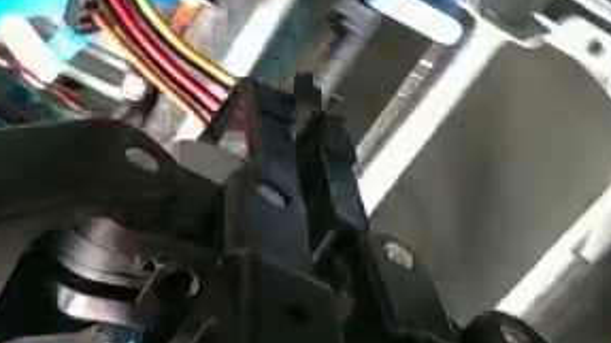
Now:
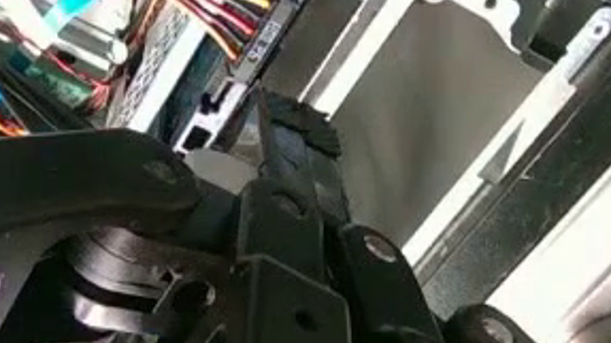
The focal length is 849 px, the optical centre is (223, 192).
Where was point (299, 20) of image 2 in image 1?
[357, 65]
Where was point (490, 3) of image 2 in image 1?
[595, 47]
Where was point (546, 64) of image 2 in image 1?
out of view
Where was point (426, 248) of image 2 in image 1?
hidden
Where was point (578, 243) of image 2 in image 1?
out of view
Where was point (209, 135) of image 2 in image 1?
hidden
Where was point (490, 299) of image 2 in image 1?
out of view
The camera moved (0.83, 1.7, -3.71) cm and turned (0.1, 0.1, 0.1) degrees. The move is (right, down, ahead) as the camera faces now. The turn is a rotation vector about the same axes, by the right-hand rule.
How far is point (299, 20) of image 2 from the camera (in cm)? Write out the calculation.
Same point in image 1: (357, 65)
Lens distortion: small
Without the rotation = (357, 65) rotated by (-0.1, -0.1, -0.1) degrees = (355, 66)
Parallax in x = 355 - 299 = 56 px
Pixels from centre = 355 - 223 = 132 px
Depth = (focal length · move right - pixels from centre · move ahead) / parallax = (849 · 0.83 - 132 · (-3.71)) / 56 = (704.67 - (-489.72)) / 56 = 1194.39 / 56 = 21.3 cm
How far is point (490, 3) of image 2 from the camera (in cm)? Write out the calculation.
Same point in image 1: (595, 47)
Lens distortion: small
Without the rotation = (595, 47) rotated by (-0.1, -0.1, -0.1) degrees = (593, 48)
Parallax in x = 593 - 490 = 103 px
Pixels from centre = 593 - 223 = 370 px
Depth = (focal length · move right - pixels from centre · move ahead) / parallax = (849 · 0.83 - 370 · (-3.71)) / 103 = (704.67 - (-1372.7)) / 103 = 2077.37 / 103 = 20.2 cm
